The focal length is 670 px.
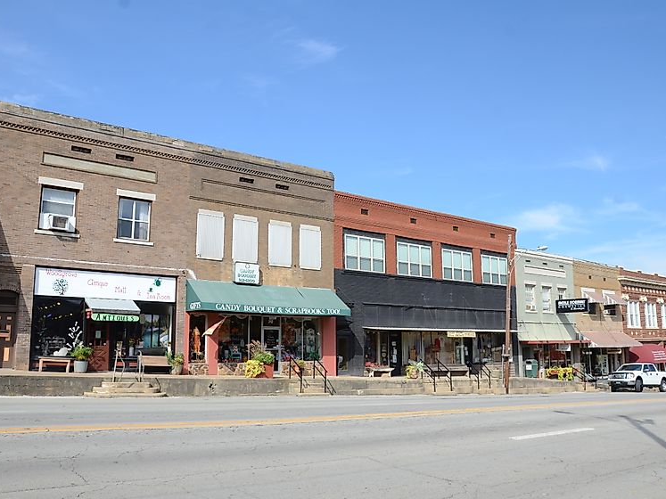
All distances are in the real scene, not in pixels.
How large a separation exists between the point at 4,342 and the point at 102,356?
11.4ft

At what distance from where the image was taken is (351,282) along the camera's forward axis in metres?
33.9

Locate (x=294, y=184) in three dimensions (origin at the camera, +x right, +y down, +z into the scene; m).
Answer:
(-1.84, -3.16, 32.44)

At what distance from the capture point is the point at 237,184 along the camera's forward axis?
3050 cm

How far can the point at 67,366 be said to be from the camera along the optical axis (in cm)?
2416

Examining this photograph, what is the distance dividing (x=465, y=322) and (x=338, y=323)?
9846mm

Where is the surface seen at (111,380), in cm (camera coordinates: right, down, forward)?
(-749, 443, 2292)

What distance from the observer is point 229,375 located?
27988 mm

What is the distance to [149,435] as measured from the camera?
11.4 metres

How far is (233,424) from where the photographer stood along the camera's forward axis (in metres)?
13.3

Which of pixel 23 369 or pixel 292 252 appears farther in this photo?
pixel 292 252

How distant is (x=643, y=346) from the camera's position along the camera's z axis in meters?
51.4

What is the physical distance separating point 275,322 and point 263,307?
2508 millimetres

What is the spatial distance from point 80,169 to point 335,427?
1724cm

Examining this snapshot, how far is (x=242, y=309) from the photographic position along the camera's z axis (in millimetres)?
27855

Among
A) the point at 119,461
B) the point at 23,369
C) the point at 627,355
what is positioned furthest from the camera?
the point at 627,355

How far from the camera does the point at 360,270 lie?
34.5m

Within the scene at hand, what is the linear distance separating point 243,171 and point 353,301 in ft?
27.8

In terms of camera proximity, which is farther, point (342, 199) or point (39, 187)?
point (342, 199)

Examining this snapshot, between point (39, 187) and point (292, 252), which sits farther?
point (292, 252)

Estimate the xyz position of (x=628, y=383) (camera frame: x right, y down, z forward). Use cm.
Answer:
(1739, 791, 3941)

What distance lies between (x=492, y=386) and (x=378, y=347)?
7.35 metres

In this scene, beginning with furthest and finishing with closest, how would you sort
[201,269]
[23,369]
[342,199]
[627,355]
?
[627,355], [342,199], [201,269], [23,369]
